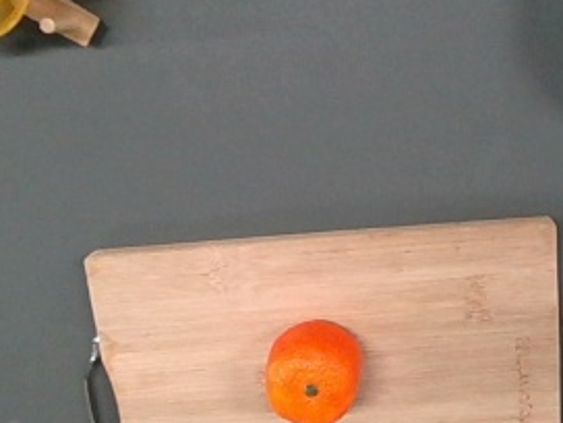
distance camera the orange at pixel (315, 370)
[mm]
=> 525 millimetres
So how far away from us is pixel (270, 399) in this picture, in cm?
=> 53.8 centimetres
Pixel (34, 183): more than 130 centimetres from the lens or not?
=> No
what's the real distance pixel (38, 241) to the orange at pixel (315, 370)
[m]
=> 0.224 metres
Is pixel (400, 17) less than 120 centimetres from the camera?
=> Yes
